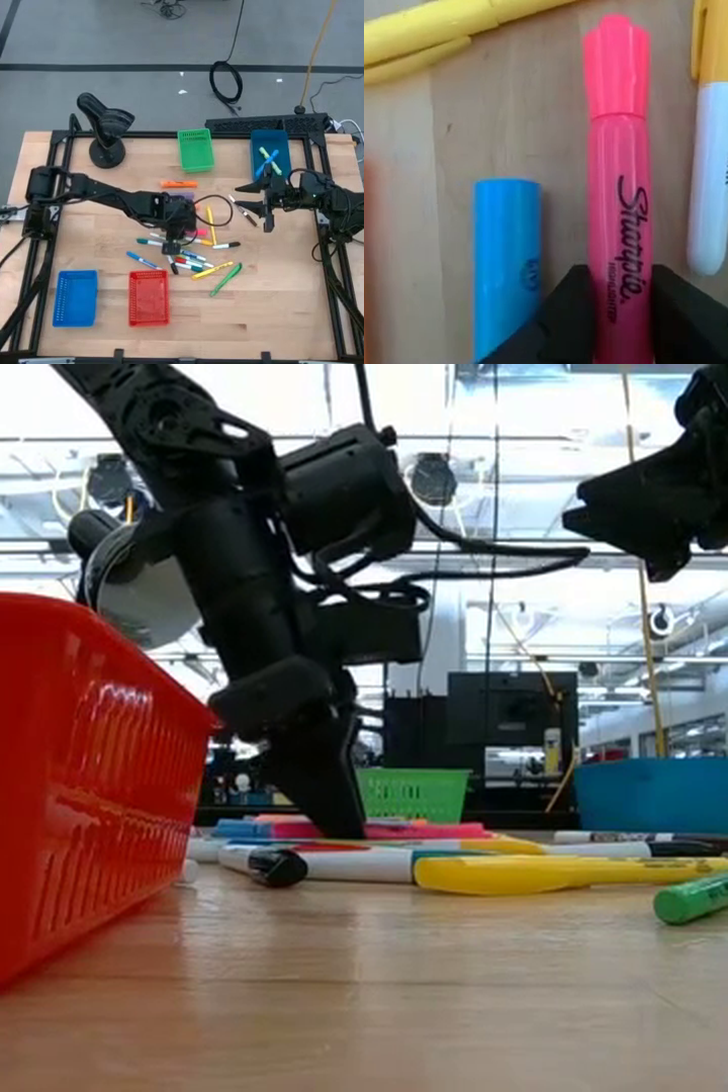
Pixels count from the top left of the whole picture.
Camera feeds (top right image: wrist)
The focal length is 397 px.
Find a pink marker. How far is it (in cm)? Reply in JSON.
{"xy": [619, 171], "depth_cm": 9.4}
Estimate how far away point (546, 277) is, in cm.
11.2
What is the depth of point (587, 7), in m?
0.118
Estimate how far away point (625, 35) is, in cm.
9.7
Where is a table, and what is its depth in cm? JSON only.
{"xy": [514, 87], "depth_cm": 11.8}
